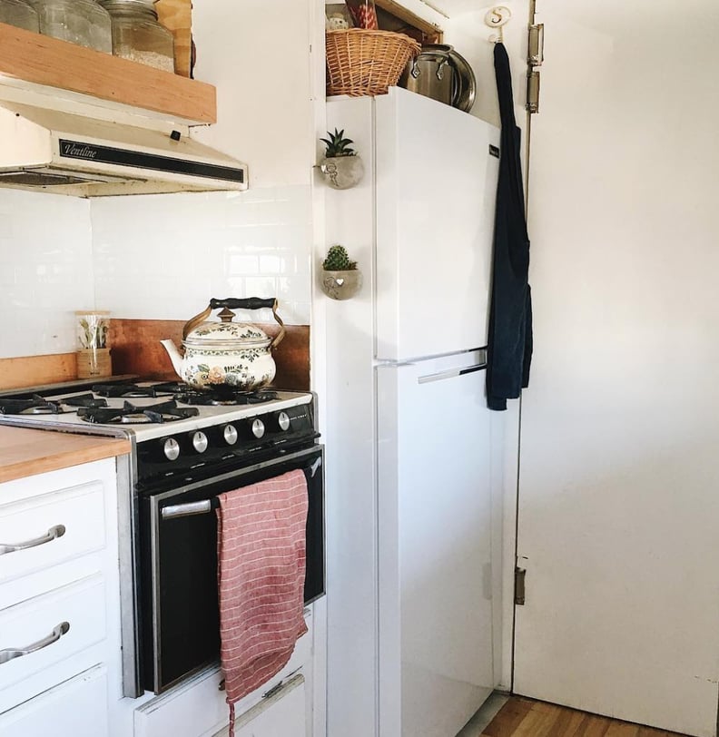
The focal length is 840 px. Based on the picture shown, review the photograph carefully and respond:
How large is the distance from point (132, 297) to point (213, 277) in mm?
296

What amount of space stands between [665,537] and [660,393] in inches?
17.2

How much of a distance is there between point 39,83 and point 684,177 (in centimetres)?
174

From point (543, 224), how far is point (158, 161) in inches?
48.2

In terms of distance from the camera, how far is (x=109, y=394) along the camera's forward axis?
2100mm

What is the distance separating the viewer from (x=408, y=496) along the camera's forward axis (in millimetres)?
2143

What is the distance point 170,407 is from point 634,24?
173cm

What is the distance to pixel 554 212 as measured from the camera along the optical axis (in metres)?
2.59

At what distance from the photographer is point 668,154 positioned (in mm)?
2422

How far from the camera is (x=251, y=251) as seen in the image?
2201 mm

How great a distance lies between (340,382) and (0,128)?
38.4 inches

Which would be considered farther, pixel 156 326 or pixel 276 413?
pixel 156 326

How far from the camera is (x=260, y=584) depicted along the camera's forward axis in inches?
73.2

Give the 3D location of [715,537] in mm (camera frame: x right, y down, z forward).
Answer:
(1042, 495, 2443)

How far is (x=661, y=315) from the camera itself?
8.09 ft

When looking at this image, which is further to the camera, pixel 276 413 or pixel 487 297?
pixel 487 297

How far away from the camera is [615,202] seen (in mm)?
2502

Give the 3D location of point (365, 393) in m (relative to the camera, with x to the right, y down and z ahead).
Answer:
(0.01, 0.06, 2.12)

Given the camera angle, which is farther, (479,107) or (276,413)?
(479,107)

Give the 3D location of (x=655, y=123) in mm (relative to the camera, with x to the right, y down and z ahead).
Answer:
(863, -712, 2432)

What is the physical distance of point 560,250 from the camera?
2.59 m
